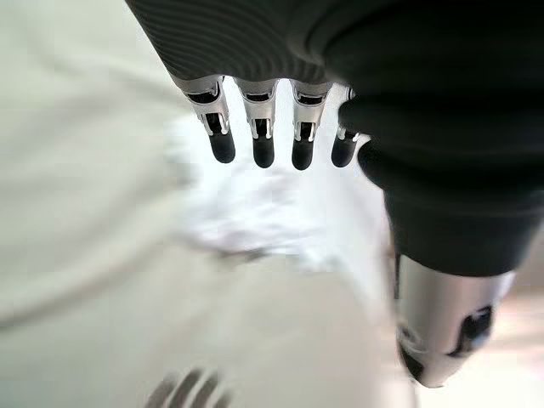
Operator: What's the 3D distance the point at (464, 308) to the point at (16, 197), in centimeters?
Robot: 30.9
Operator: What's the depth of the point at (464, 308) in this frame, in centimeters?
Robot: 6.6
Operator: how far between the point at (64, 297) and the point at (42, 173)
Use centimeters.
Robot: 11.2
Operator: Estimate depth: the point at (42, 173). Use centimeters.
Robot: 24.0
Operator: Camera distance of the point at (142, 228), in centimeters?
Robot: 28.7
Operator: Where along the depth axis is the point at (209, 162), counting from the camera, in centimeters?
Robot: 39.0
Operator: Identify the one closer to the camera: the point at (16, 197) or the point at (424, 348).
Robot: point at (424, 348)
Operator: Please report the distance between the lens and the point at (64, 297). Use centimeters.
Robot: 23.3
